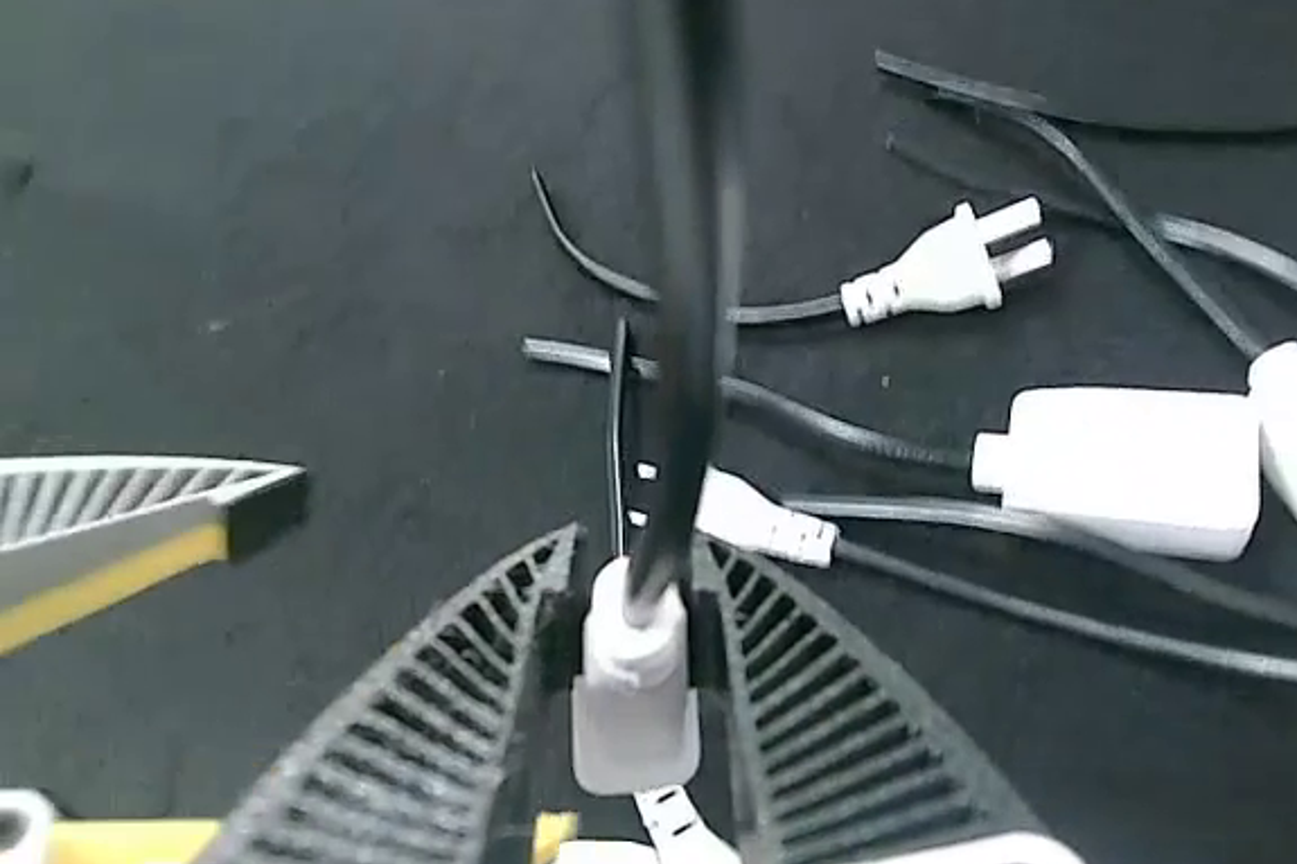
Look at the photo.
The white socket block at (1151, 470) is roughly 3.4 cm across.
Between the white socket block at (1151, 470) and the white plug at (943, 274), the lens is nearest to the white socket block.
